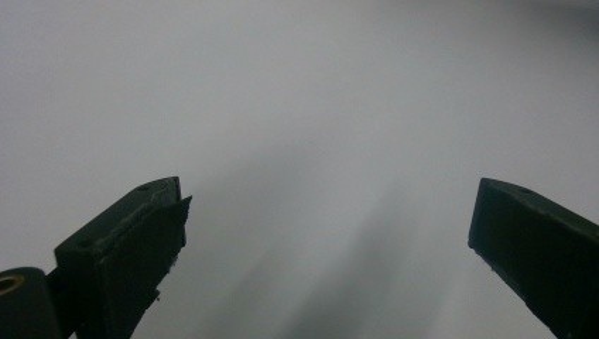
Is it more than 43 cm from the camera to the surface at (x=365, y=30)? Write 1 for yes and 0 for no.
0
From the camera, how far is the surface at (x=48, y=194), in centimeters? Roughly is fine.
I'd estimate 15 cm.
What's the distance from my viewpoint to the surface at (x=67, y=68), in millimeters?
That's 193 mm.
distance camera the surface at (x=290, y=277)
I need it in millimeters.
Roughly 137 mm.
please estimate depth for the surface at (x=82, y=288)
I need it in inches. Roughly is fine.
I'd estimate 2 in.
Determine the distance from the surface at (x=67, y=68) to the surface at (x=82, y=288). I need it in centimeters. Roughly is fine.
They're about 20 cm apart.
